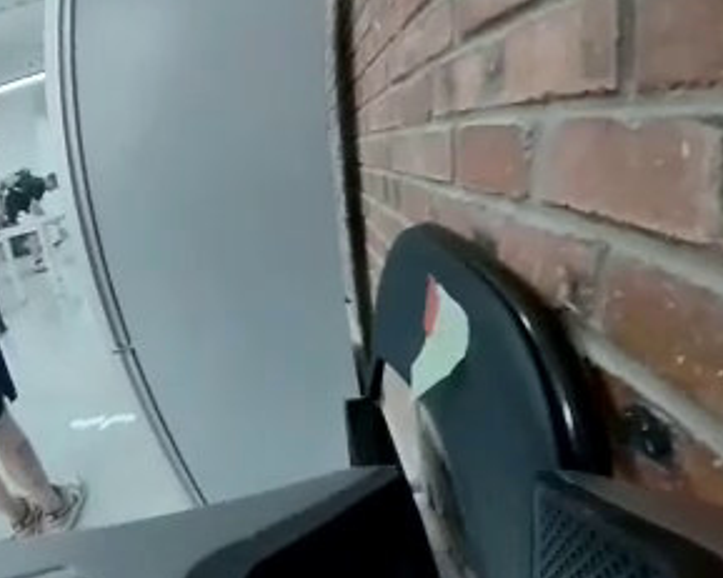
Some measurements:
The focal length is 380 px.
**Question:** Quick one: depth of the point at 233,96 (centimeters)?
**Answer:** 68.6

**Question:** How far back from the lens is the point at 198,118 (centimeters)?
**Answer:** 69.0

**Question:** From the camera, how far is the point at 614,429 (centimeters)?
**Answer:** 15.2

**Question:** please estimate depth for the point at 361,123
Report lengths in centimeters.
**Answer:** 71.3

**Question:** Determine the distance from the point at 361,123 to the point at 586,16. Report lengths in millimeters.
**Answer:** 627

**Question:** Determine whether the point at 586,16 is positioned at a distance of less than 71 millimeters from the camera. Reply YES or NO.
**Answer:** NO

